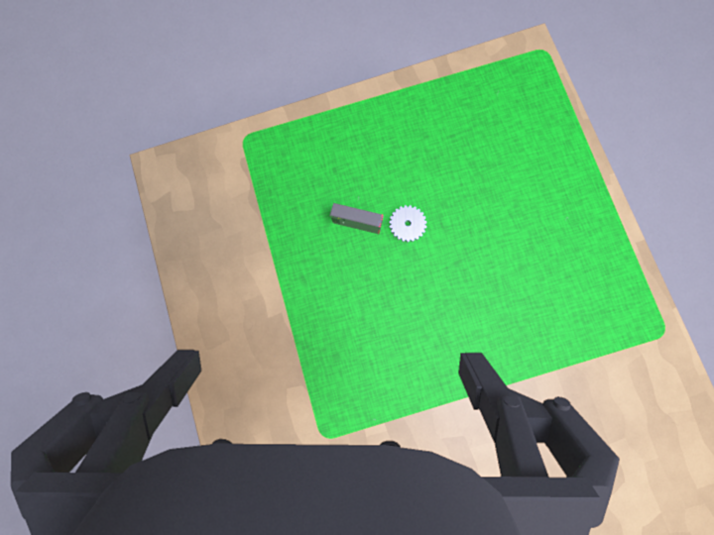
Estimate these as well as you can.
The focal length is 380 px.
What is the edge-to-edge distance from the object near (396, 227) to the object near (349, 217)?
0.8 cm
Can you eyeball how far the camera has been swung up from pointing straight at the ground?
9 deg
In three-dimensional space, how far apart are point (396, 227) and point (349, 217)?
5.8 cm
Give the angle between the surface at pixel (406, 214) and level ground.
1 deg
